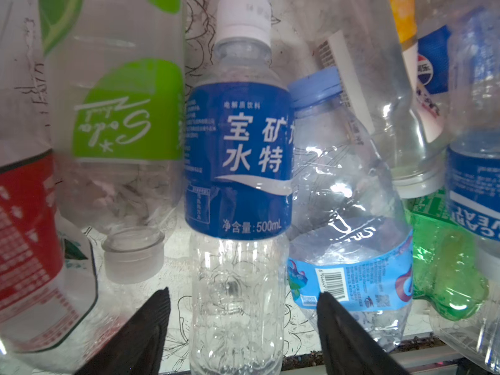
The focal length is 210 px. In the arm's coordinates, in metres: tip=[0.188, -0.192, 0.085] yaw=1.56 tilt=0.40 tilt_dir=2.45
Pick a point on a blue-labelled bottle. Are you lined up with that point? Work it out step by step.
Blue-labelled bottle: at (240, 112)
Spot straight below the gripper: (232, 270)
Offset right in the image ≈ 0.002 m
Offset up in the image ≈ 0.079 m
Image right, in the arm's axes = (cos(yaw), sin(yaw)) = (cos(1.56), sin(1.56)) = (0.011, 1.000)
Image up, in the arm's axes = (-sin(yaw), cos(yaw)) = (-1.000, 0.011)
Move = offset right × image right + offset up × image up = 0.002 × (0.011, 1.000) + 0.079 × (-1.000, 0.011) = (-0.079, 0.003) m
Target = tip + move = (0.188, -0.192) + (-0.079, 0.003) = (0.109, -0.189) m
Distance to move = √((-0.079)² + 0.003²) = 0.079 m
Lined up (within 0.02 m)? 0.079 ≥ 0.02, so no
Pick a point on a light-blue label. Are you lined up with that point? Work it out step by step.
Light-blue label: at (371, 285)
Spot straight below the gripper: (232, 270)
Offset right in the image ≈ 0.102 m
Offset up in the image ≈ -0.027 m
Image right, in the arm's axes = (cos(yaw), sin(yaw)) = (cos(1.56), sin(1.56)) = (0.011, 1.000)
Image up, in the arm's axes = (-sin(yaw), cos(yaw)) = (-1.000, 0.011)
Move = offset right × image right + offset up × image up = 0.102 × (0.011, 1.000) + (-0.027) × (-1.000, 0.011) = (0.028, 0.102) m
Target = tip + move = (0.188, -0.192) + (0.028, 0.102) = (0.216, -0.090) m
Distance to move = √(0.028² + 0.102²) = 0.106 m
Lined up (within 0.02 m)? 0.106 ≥ 0.02, so no
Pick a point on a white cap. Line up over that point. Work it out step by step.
White cap: at (242, 16)
Spot straight below the gripper: (232, 270)
Offset right in the image ≈ 0.009 m
Offset up in the image ≈ 0.127 m
Image right, in the arm's axes = (cos(yaw), sin(yaw)) = (cos(1.56), sin(1.56)) = (0.011, 1.000)
Image up, in the arm's axes = (-sin(yaw), cos(yaw)) = (-1.000, 0.011)
Move = offset right × image right + offset up × image up = 0.009 × (0.011, 1.000) + 0.127 × (-1.000, 0.011) = (-0.127, 0.010) m
Target = tip + move = (0.188, -0.192) + (-0.127, 0.010) = (0.061, -0.182) m
Distance to move = √((-0.127)² + 0.010²) = 0.127 m
Lined up before moving (within 0.02 m)? 0.127 ≥ 0.02, so no
